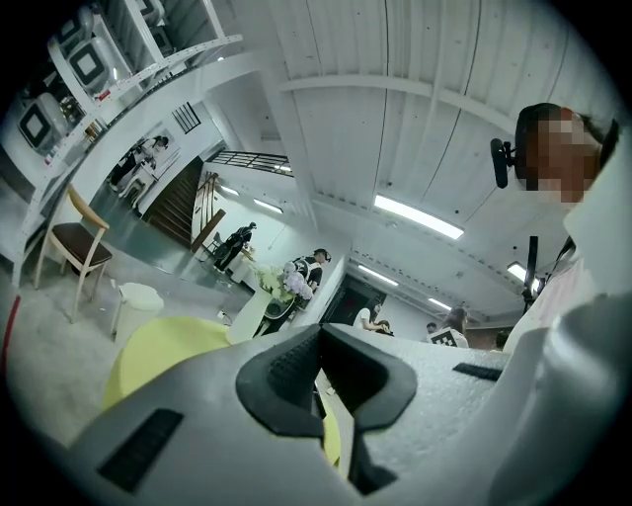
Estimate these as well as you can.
- Relative to the spot at pixel (356, 146), how far back does the spot at pixel (308, 215) sit? A rough figure will do. Reply in plain English.
- 2.6 metres.
- What is the distance between the camera and the spot at pixel (238, 332)? A rough figure will do. Reply in plain English.
- It's 0.5 metres away.
- How far is the spot at pixel (434, 319) from where the picture was taken? A rough figure will do. Reply in plain English.
- The spot at pixel (434, 319) sits about 4.7 metres away.
- Which of the spot at pixel (357, 210) and the spot at pixel (358, 222) is at the greater distance from the camera? Reply in plain English.
- The spot at pixel (358, 222), by depth.
- Can you tell how far the spot at pixel (341, 182) is from the camera? A rough figure will do. Reply in plain English.
- The camera is 2.6 metres from the spot at pixel (341, 182).
- How far is it from the spot at pixel (308, 215) over to the spot at pixel (341, 182)? A rough figure will do. Reply in plain English.
- About 2.0 metres, straight-line.
- Straight-line distance, the spot at pixel (358, 222) to the spot at pixel (356, 146)? A rough figure will do. Reply in plain English.
- roughly 1.8 metres
